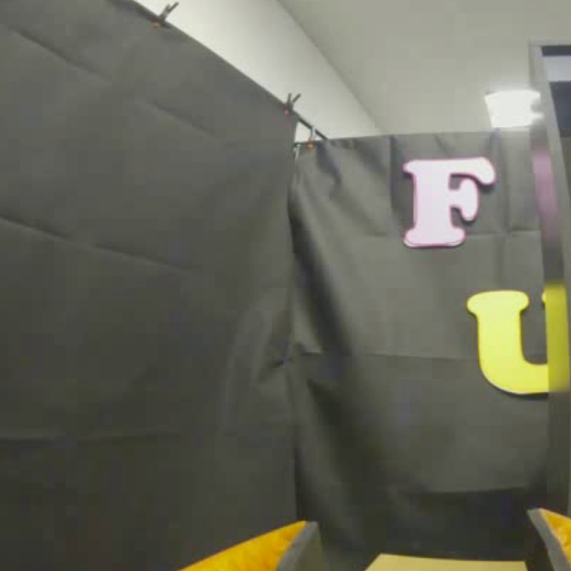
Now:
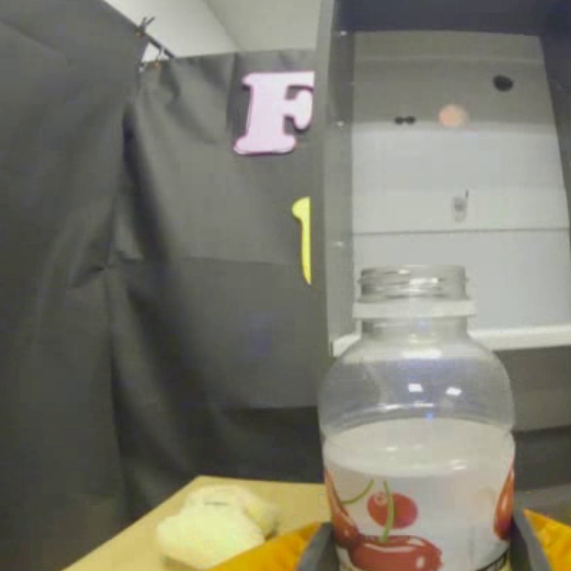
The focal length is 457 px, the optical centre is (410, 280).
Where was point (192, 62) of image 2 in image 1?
[346, 144]
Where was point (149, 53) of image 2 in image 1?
[301, 133]
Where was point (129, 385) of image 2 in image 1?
[310, 468]
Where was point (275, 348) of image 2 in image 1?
[457, 437]
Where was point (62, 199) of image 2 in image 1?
[239, 295]
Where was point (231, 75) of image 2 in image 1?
[389, 160]
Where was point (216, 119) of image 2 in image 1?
[381, 208]
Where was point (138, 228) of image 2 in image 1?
[316, 322]
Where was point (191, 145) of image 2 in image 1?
[360, 236]
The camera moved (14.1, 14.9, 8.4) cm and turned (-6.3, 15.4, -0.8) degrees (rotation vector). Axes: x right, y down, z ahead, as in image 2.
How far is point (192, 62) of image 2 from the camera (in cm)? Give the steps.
Same point in image 1: (346, 144)
Lens distortion: too large to triangulate
Depth by eye ≈ 127.7 cm
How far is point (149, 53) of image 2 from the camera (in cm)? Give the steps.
Same point in image 1: (301, 133)
Lens distortion: too large to triangulate
Depth by eye ≈ 127.2 cm
